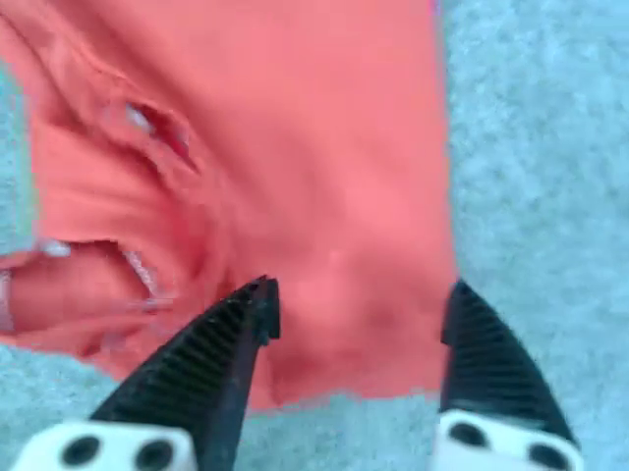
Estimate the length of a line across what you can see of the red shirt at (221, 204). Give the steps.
Real size ≈ 15.5 cm
Opposite edges: (41, 204), (447, 204)
Size in the image = 447 − 41 = 406 px
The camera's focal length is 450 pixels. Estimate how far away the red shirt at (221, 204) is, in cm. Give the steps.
Distance from the camera = focal length × real size / size in the image = 450 × 15.5 / 406 = 17.2 cm
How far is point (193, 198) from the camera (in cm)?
17.4
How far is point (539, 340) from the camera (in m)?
0.223
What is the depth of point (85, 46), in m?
0.146
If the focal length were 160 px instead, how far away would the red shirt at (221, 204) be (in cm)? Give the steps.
Distance from the camera = focal length × real size / size in the image = 160 × 15.5 / 406 = 6.1 cm
